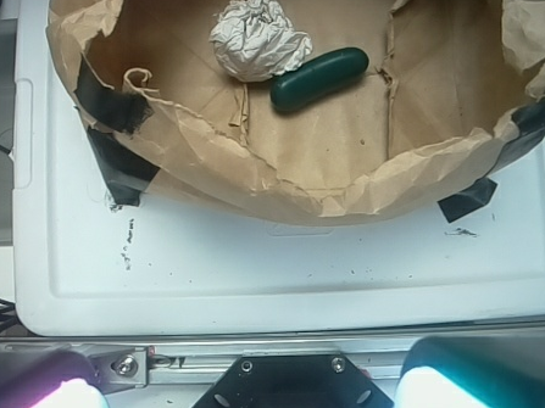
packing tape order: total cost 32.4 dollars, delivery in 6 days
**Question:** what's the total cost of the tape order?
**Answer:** 32.4 dollars

**Question:** If I drew a straight line from pixel 438,277 to the white board at 294,266, how long would it be, in millimetres? Roughly is fine. Reply in plain English.
**Answer:** They're about 97 mm apart.

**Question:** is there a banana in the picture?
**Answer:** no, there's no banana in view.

**Question:** What's the distance from my viewpoint to the white board at 294,266, in millimetres? Roughly is fine. Reply in plain English.
**Answer:** Around 267 mm.

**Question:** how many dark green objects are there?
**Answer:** just one

**Question:** Identify whichever of pixel 437,161 and pixel 438,235 lies farther from the camera. Reply in plain English.
**Answer:** I'd go with pixel 438,235.

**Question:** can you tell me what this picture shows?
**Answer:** a brown paper container taped to a white plastic surface, with a crumpled white ball and a smooth dark green oblong object inside, and part of a gripper at the bottom edge.

